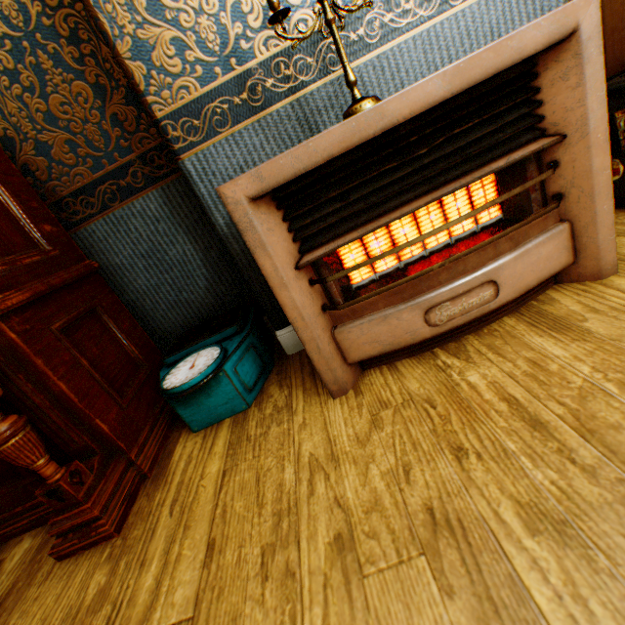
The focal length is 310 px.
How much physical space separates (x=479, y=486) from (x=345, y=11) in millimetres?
1457

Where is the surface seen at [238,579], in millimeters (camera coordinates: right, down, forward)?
(-198, 719, 841)

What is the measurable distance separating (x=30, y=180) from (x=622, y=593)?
8.50 ft

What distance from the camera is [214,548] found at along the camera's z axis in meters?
0.95

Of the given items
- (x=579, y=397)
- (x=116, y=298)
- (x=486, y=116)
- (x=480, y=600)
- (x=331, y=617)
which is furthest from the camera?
(x=116, y=298)

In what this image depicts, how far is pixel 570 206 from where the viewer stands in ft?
3.69

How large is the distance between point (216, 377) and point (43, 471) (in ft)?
2.24

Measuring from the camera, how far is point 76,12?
142 cm

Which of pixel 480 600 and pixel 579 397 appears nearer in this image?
pixel 480 600

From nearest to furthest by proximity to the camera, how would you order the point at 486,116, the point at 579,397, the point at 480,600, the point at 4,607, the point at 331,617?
the point at 480,600
the point at 331,617
the point at 579,397
the point at 486,116
the point at 4,607

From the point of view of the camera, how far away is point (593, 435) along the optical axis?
761mm

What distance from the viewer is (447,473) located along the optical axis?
0.84 m

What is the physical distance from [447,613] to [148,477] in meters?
1.28

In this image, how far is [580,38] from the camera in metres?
0.90

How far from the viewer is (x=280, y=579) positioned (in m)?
0.79

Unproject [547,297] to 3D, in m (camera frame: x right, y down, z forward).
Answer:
(0.94, -0.06, 1.25)

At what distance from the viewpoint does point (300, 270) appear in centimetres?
113

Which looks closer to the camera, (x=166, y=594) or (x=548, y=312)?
(x=166, y=594)

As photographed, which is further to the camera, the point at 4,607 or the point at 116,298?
the point at 116,298

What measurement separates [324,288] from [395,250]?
0.31 meters

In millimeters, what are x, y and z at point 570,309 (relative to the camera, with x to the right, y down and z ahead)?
(945, -13, 1144)

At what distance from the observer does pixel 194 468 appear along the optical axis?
4.31 feet

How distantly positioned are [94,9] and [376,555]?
202 cm
